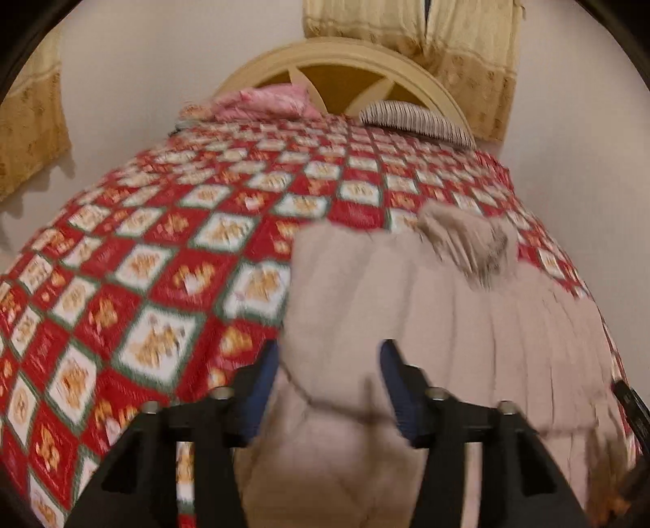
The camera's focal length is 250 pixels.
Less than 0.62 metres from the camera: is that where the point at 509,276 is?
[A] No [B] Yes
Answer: B
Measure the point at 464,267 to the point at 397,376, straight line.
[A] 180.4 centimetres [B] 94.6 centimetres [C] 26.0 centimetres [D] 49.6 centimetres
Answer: C
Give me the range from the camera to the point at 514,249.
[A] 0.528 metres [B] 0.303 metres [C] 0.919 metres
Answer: B
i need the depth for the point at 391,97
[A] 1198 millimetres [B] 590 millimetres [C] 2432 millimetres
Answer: A
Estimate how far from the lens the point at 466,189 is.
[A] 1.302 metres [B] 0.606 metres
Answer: B
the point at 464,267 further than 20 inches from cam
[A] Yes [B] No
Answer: B
